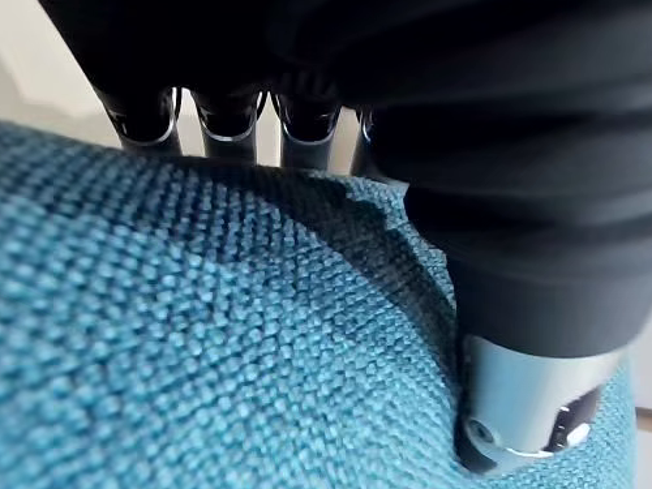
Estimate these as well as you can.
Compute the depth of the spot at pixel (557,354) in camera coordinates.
0.071 m
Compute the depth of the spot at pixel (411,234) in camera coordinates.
0.098 m
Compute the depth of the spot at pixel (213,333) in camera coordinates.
0.063 m
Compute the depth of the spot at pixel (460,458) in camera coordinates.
0.090 m
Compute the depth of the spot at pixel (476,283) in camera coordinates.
0.073 m
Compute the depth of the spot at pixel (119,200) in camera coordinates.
0.065 m
